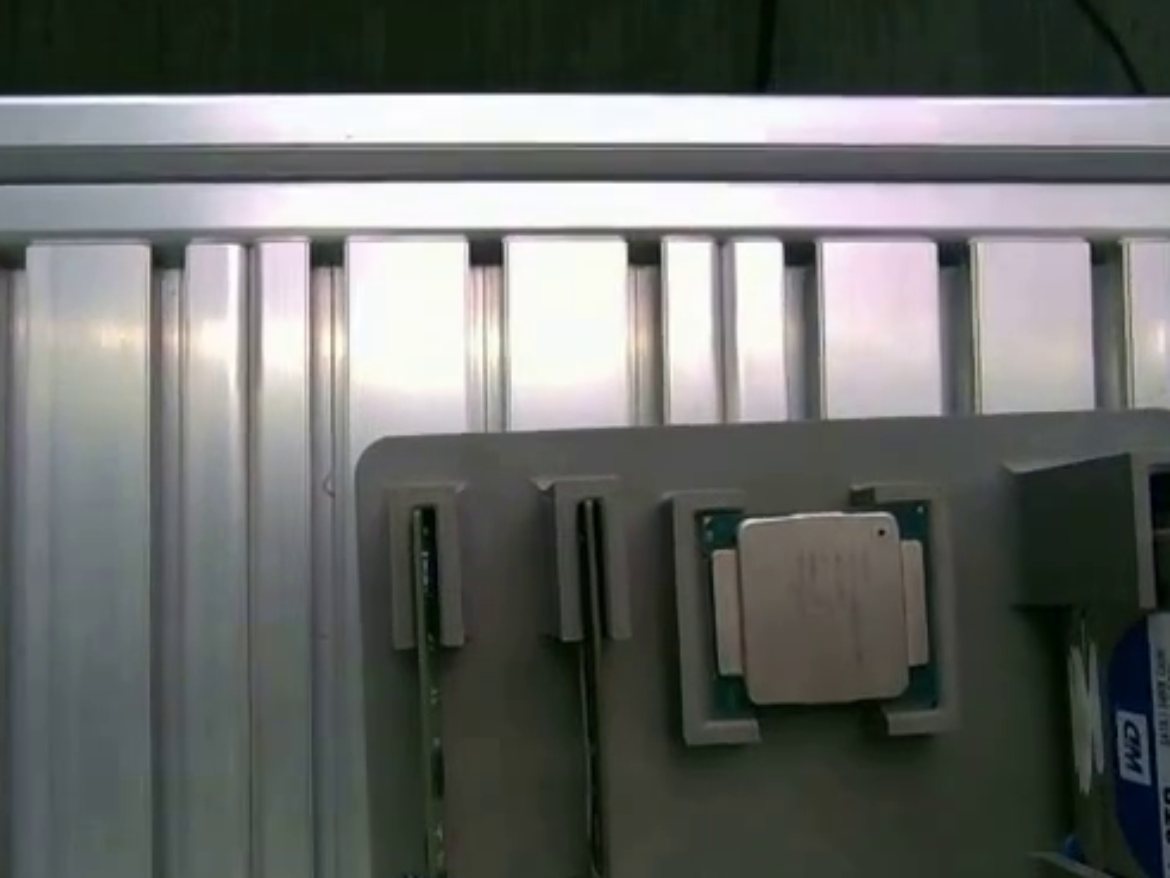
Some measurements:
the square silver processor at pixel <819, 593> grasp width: 1.9in.
